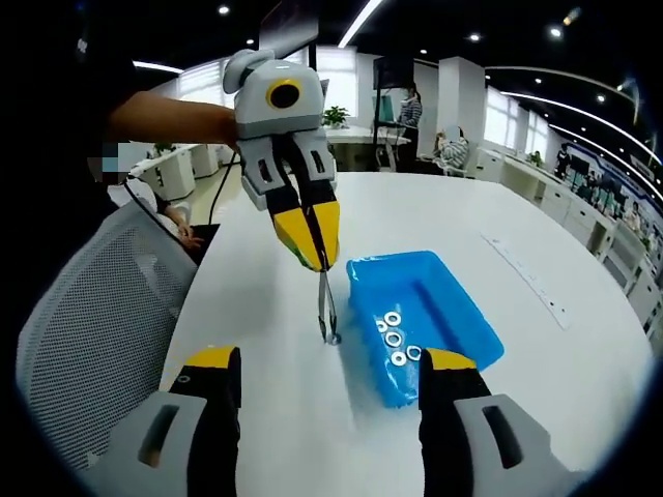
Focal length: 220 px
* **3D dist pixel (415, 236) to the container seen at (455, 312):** 20.9 cm
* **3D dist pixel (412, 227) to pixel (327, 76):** 419.9 cm
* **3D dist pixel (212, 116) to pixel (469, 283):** 44.2 cm
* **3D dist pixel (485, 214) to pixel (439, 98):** 411.7 cm
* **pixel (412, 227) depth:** 43.3 cm
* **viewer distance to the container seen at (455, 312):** 22.0 cm
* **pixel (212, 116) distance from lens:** 21.1 cm
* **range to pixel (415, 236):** 40.2 cm
